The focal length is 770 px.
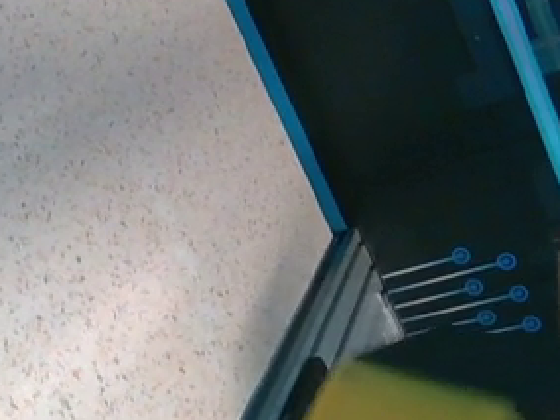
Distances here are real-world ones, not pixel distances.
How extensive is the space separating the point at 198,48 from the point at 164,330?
0.811 ft

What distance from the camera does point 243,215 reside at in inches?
23.09

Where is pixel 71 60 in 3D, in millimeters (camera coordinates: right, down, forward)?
(-124, -89, 447)

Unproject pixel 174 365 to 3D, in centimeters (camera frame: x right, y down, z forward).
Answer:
(-6.3, 9.2, 45.3)

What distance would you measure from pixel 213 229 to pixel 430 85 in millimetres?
295

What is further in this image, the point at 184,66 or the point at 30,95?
the point at 184,66

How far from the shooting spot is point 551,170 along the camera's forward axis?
729mm

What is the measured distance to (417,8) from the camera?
704 millimetres

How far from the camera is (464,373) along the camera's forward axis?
11.1 cm

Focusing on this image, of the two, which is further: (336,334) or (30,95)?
(336,334)

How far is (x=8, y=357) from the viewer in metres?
0.340

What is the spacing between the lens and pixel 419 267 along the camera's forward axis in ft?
2.641

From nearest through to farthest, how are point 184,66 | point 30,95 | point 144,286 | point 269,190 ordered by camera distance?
point 30,95 → point 144,286 → point 184,66 → point 269,190

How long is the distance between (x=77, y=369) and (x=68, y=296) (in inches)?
1.46

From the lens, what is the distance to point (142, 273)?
45.0cm

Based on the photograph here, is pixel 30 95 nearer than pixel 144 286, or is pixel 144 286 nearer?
pixel 30 95

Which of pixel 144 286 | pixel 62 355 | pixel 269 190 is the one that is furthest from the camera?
pixel 269 190

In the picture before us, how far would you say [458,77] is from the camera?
0.717m

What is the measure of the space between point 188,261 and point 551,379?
0.403 meters

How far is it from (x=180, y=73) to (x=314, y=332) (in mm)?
237

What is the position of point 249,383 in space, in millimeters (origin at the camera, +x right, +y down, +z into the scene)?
(-22, 118, 525)

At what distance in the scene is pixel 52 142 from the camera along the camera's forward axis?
1.341 ft
